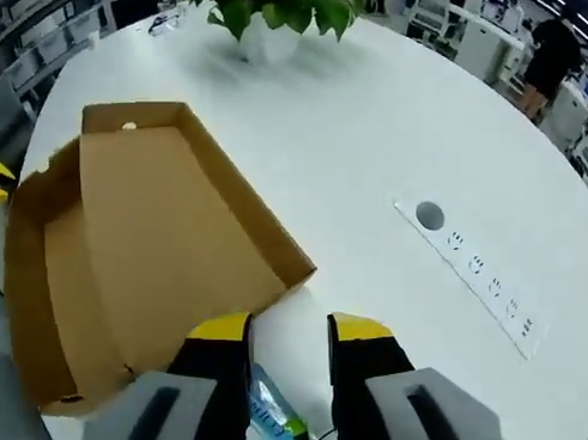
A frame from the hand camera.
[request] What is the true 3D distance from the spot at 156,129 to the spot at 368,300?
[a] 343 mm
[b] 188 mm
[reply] [a]
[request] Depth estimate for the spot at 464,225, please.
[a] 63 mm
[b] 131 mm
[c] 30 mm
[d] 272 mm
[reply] [d]
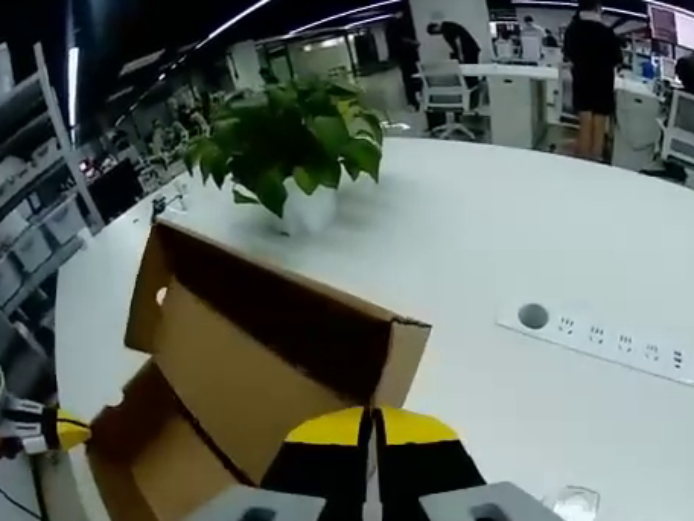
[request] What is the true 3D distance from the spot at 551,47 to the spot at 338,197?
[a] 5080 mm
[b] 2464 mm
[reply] [a]
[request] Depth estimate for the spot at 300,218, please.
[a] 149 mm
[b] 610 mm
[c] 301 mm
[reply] [b]
